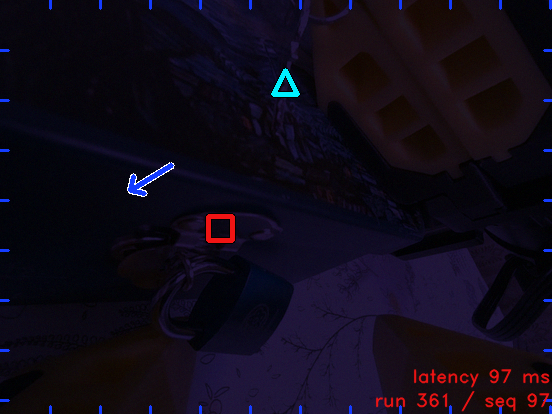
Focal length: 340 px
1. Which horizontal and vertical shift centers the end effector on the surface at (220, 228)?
Left: 1.2 cm, then up: 4.2 cm.
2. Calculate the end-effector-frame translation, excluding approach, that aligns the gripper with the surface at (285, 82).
Left: 0.1 cm, then up: 6.5 cm.
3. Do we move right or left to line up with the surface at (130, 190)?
Left.
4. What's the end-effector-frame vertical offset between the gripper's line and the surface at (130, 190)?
Up: 5.4 cm.
